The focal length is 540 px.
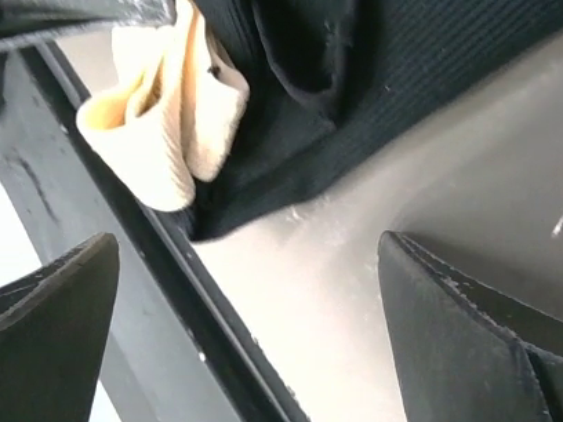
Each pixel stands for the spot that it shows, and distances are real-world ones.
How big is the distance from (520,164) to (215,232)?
0.099 m

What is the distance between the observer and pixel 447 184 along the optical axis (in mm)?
136

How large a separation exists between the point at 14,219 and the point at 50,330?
333 mm

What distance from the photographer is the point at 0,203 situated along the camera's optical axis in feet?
1.335

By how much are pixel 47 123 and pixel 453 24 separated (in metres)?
0.261

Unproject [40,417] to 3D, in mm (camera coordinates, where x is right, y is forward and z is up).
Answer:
(-42, 96, -36)

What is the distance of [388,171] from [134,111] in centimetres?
7.4

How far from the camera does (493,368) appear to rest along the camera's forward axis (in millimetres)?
82

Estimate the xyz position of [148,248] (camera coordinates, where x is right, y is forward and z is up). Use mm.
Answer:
(-66, 268, -19)

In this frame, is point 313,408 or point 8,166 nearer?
point 313,408

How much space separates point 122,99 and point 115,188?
13.2 cm

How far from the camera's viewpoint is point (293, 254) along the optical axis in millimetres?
186

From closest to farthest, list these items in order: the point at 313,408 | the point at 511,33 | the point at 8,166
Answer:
1. the point at 511,33
2. the point at 313,408
3. the point at 8,166

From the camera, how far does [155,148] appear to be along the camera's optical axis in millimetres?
149

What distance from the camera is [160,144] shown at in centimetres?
14.8

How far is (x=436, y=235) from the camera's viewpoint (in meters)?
0.143

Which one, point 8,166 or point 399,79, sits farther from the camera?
point 8,166

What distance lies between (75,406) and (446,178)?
0.100 m

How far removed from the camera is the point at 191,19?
0.508 ft

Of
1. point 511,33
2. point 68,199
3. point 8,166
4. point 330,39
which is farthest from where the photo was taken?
point 8,166

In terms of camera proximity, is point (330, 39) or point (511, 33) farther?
point (330, 39)

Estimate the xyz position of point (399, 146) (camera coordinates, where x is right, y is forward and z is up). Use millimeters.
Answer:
(31, 143, 17)

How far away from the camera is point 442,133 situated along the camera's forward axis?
0.133 m
